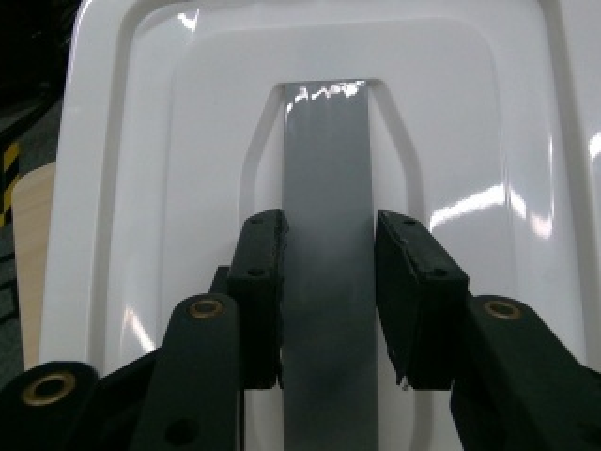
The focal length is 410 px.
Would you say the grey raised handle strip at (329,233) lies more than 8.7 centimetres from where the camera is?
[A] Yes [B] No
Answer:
A
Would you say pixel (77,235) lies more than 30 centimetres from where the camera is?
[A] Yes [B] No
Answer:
B
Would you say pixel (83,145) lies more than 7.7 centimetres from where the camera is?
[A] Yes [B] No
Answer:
A
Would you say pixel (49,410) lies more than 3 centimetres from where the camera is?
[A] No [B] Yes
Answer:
B
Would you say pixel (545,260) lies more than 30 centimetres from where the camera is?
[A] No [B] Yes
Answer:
A
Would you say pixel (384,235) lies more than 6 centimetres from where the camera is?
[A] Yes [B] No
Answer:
A
